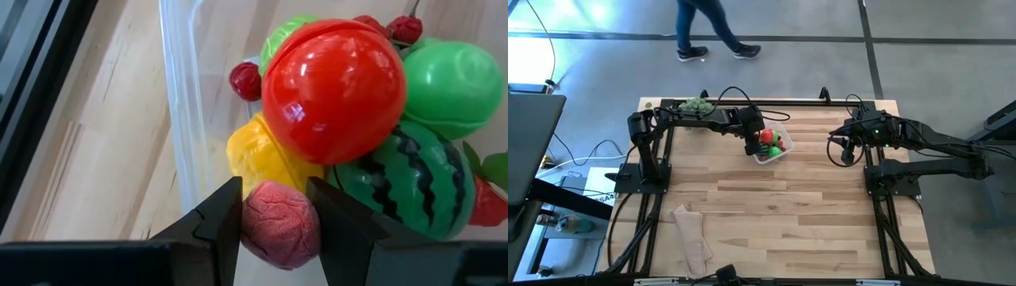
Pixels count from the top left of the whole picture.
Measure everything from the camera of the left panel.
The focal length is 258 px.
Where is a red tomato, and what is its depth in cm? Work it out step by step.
Location: (333, 88)
Endpoints: (261, 91), (406, 91)
Size in the image = 406 - 261 = 145 px
Real size ≈ 5.4 cm
Distance = focal length × real size / size in the image = 258 × 5.4 / 145 = 9.6 cm
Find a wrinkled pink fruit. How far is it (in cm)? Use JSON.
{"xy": [280, 226], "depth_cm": 8.6}
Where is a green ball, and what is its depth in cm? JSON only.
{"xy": [452, 88], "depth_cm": 11.4}
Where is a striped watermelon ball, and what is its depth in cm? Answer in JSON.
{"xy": [404, 178], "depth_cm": 10.3}
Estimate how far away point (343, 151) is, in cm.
10.0
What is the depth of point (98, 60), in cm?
19.4
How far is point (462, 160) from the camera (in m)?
0.11
